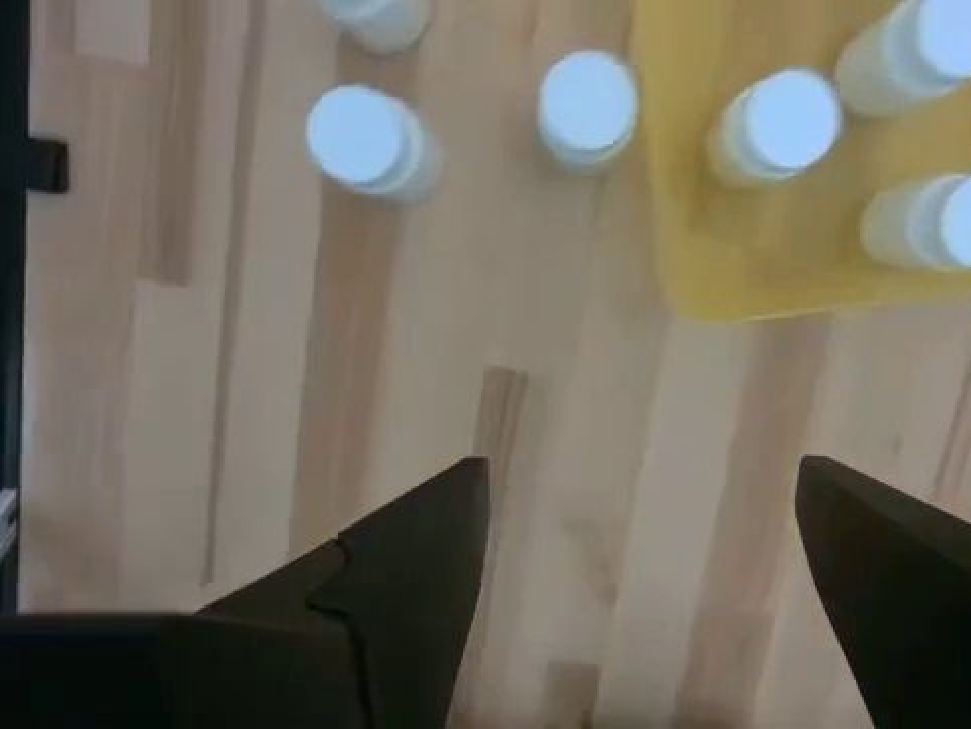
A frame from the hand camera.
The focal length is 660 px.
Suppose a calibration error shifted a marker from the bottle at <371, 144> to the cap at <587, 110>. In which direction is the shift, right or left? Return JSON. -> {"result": "right"}
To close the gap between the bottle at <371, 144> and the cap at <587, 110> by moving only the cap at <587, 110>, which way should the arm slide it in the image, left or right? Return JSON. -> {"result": "left"}
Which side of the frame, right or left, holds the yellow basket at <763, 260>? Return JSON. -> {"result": "right"}
